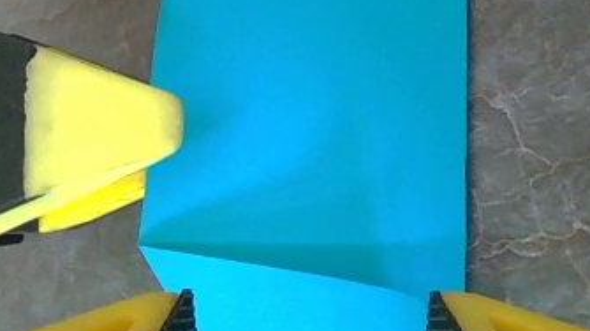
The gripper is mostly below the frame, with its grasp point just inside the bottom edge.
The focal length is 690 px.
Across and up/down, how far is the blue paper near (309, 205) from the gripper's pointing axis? left: 0.1 centimetres / down: 4.1 centimetres
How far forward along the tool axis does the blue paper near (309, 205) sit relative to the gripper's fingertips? 8.0 centimetres
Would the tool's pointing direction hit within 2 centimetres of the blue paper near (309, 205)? nope
